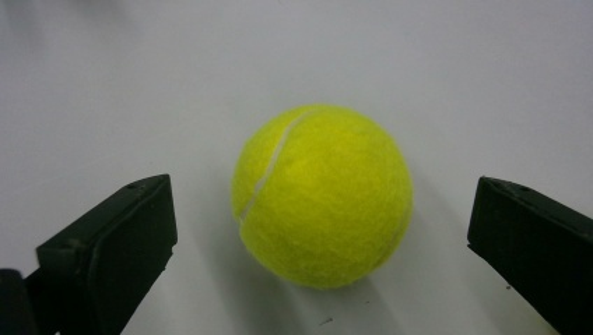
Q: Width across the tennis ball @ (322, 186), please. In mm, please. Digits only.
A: 57
